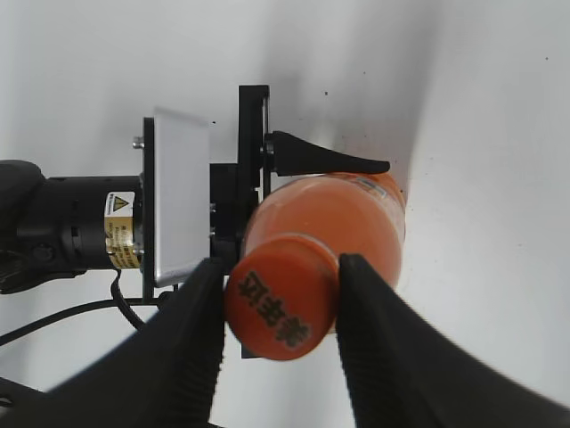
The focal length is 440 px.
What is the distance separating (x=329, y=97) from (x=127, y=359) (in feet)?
0.93

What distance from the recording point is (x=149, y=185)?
176mm

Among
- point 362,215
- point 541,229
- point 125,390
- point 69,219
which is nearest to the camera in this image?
point 125,390

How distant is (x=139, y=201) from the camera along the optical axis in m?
0.24

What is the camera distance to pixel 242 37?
345 mm

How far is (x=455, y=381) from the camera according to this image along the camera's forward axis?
6.6 cm

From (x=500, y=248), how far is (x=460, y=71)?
0.13m

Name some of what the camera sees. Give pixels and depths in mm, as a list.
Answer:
- cap (280,308): 108 mm
- bottle (356,209): 152 mm

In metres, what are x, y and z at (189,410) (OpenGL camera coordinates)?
(-0.018, -0.039, -0.080)

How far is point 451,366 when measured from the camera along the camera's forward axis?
7.0cm

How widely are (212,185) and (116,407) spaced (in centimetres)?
18.5

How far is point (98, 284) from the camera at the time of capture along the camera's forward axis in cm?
40.8

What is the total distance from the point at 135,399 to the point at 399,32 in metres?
0.31

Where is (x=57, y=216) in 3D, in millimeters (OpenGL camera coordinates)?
(-123, -9, -236)

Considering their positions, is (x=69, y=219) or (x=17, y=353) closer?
(x=69, y=219)

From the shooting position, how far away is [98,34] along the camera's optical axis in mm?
380

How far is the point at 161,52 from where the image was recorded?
365 millimetres

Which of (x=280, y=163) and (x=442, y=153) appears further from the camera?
(x=442, y=153)
